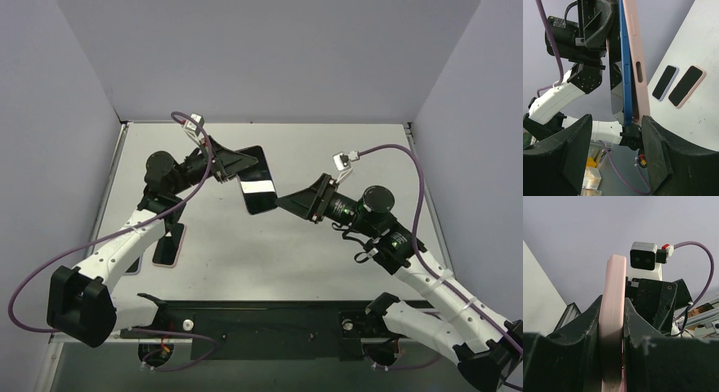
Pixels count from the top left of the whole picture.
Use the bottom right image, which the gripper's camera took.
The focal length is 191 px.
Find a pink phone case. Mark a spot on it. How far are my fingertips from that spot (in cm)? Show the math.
Where the fingertips would meet: pixel (614, 300), depth ≈ 14.9 cm
Pink phone case: pixel (613, 305), depth ≈ 10.1 cm
Ahead = object depth - fingertip depth = 10.1 - 14.9 = -4.8 cm
Right of the fingertips ≈ 0.1 cm
Down from the fingertips ≈ -0.3 cm
Straight-line distance = √(ahead² + right² + down²) = √((-4.8)² + 0.1² + (-0.3)²) = 4.8 cm
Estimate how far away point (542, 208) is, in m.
0.717
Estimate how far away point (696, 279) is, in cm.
88.2
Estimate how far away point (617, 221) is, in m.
0.755
